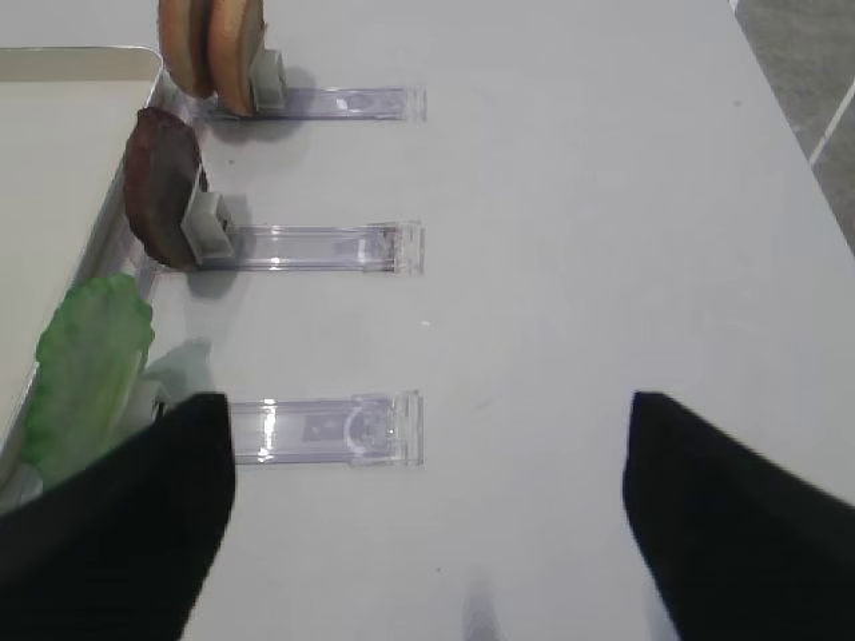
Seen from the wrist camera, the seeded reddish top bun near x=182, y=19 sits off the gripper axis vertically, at 8.0 cm up.
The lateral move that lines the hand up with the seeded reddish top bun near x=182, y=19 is 15.3 cm to the left.
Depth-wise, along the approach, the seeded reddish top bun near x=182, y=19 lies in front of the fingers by 34.4 cm.
